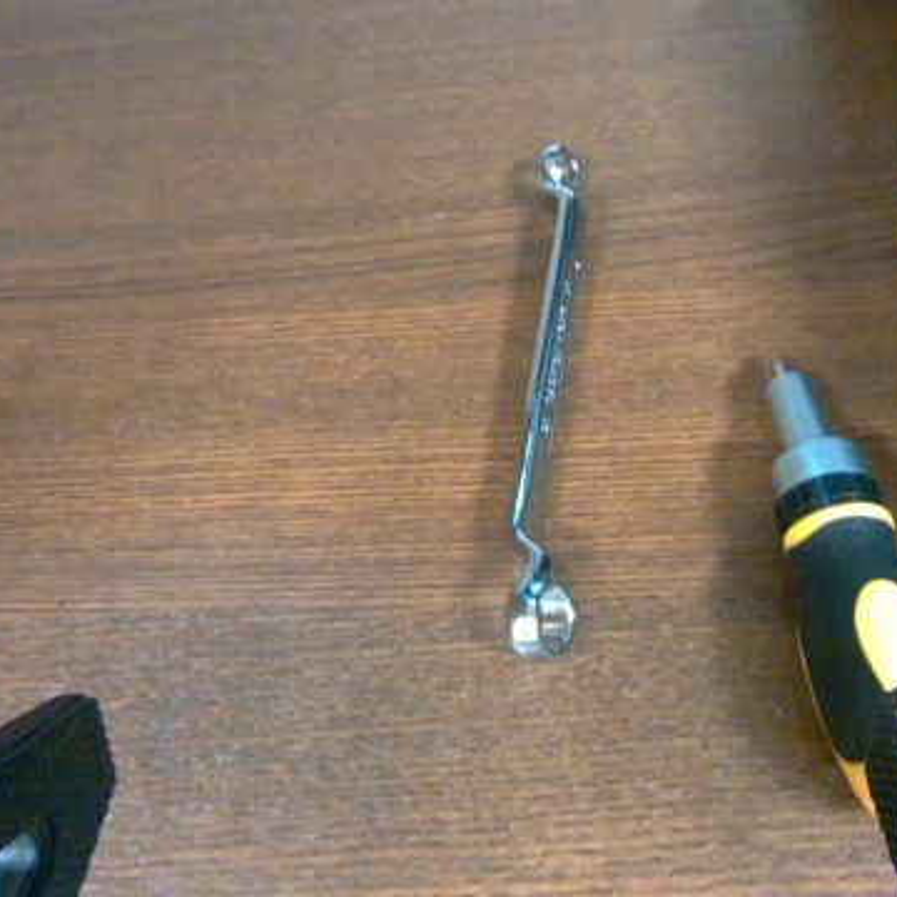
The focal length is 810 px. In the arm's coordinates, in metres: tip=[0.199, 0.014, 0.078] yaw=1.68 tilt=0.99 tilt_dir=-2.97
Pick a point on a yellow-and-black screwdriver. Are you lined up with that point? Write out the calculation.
Yellow-and-black screwdriver: pixel (878, 646)
Where the gripper would land if it went straight down: (526, 823)
Offset right in the picture: about 0.071 m
Offset up in the picture: about 0.028 m
Picture right, in the arm's axes = (cos(yaw), sin(yaw)) = (cos(1.68), sin(1.68)) = (-0.109, 0.994)
Picture up, in the arm's axes = (-sin(yaw), cos(yaw)) = (-0.994, -0.109)
Move = offset right * picture right + offset up * picture up = 0.071 * (-0.109, 0.994) + 0.028 * (-0.994, -0.109) = (-0.036, 0.068) m
New position = tip + move = (0.199, 0.014) + (-0.036, 0.068) = (0.163, 0.082) m
Distance to move = sqrt((-0.036)^2 + 0.068^2) = 0.077 m
Lined up (within 0.02 m)? 0.077 >= 0.02, so no
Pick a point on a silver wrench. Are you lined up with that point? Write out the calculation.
Silver wrench: pixel (539, 614)
Where the gripper would land if it went straight down: (526, 823)
Offset right in the picture: about 0.004 m
Offset up in the picture: about 0.046 m
Picture right, in the arm's axes = (cos(yaw), sin(yaw)) = (cos(1.68), sin(1.68)) = (-0.109, 0.994)
Picture up, in the arm's axes = (-sin(yaw), cos(yaw)) = (-0.994, -0.109)
Move = offset right * picture right + offset up * picture up = 0.004 * (-0.109, 0.994) + 0.046 * (-0.994, -0.109) = (-0.046, -0.001) m
New position = tip + move = (0.199, 0.014) + (-0.046, -0.001) = (0.153, 0.013) m
Distance to move = sqrt((-0.046)^2 + (-0.001)^2) = 0.046 m
Lined up (within 0.02 m)? 0.046 >= 0.02, so no
